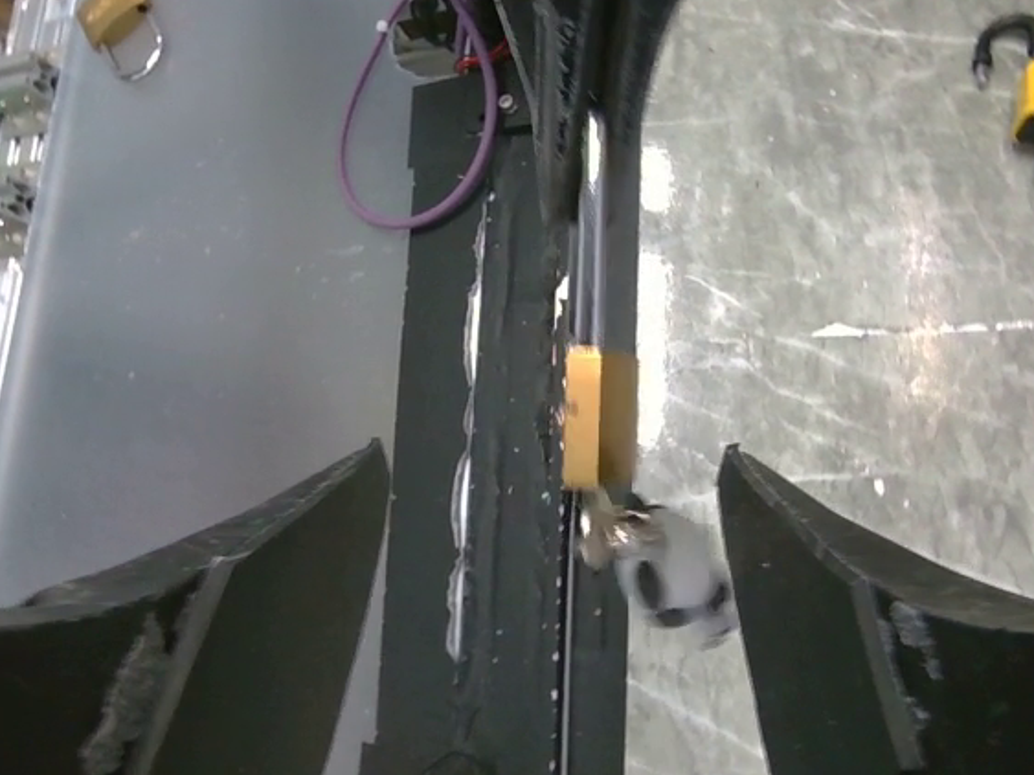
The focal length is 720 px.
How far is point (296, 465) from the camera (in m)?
0.487
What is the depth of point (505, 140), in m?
0.489
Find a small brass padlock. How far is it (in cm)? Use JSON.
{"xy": [114, 8], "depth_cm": 62.5}
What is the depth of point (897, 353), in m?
0.389
